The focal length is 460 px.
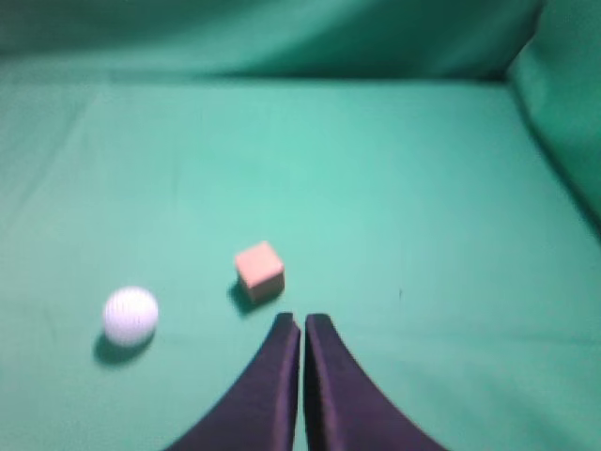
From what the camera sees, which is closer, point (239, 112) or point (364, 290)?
point (364, 290)

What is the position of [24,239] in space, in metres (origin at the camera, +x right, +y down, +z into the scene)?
(-0.259, 0.028, 0.433)

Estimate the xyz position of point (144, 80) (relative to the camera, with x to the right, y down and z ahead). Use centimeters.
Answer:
(-21.6, -17.5, 63.2)

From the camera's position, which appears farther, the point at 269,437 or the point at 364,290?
the point at 364,290

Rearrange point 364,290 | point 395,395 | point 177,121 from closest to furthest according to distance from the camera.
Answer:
point 395,395 → point 364,290 → point 177,121

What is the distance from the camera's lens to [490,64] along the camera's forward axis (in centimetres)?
61.4

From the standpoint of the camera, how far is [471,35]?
59.0cm

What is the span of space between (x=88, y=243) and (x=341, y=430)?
0.412 metres

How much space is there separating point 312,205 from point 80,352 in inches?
9.20

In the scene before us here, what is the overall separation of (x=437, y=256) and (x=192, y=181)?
25.6 centimetres

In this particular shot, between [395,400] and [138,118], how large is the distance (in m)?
0.436

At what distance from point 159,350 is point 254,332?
0.073 m

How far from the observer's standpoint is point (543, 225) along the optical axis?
0.426m

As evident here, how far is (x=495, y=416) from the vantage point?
12.29 inches

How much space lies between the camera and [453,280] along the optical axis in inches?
15.26

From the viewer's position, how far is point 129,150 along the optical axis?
0.523 metres

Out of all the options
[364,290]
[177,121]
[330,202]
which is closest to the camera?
[364,290]

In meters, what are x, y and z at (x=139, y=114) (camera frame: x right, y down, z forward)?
(-0.202, -0.117, 0.574)

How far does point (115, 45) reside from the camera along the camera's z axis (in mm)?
644

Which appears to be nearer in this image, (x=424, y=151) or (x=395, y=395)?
(x=395, y=395)

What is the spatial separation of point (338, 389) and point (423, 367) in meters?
0.281

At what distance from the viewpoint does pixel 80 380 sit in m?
0.336

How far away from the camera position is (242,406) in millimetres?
75
